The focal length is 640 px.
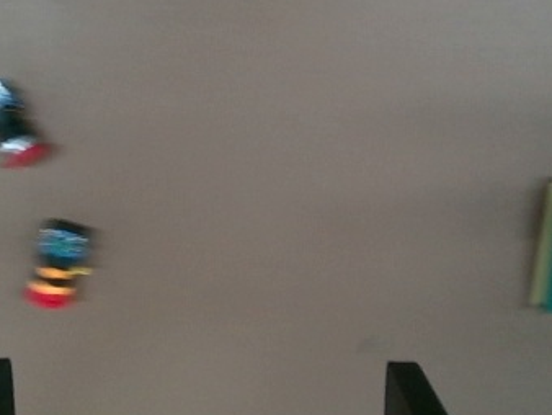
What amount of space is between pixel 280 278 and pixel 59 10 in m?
0.317

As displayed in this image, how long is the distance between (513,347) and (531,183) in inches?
6.51

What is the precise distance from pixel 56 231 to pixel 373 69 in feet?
1.044

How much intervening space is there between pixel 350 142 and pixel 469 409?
11.84 inches

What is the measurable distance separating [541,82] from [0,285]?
0.537 meters

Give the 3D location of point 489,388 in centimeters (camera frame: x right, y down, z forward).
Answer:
(21.1, 17.9, 66.0)

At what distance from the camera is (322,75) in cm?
56.6

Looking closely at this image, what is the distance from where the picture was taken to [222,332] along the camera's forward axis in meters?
0.621

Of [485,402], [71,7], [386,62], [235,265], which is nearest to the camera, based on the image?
[71,7]

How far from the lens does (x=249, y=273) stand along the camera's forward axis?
1.994 ft

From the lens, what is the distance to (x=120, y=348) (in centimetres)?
61.7

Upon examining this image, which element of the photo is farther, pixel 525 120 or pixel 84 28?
pixel 525 120

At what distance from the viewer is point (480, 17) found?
1.850 ft

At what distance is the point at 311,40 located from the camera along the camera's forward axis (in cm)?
55.6

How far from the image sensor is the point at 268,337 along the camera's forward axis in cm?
62.6

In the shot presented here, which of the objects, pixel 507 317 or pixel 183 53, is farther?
pixel 507 317

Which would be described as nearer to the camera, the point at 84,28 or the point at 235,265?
the point at 84,28

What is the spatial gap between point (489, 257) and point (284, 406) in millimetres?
247

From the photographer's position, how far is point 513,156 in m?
0.600

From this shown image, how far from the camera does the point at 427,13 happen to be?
0.559m

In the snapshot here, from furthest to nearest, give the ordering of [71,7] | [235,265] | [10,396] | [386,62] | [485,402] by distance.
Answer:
[485,402] > [235,265] > [386,62] > [71,7] > [10,396]

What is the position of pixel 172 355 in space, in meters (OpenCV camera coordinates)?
(-0.102, 0.143, 0.623)

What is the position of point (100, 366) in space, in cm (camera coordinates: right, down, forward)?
(-17.2, 15.4, 62.0)
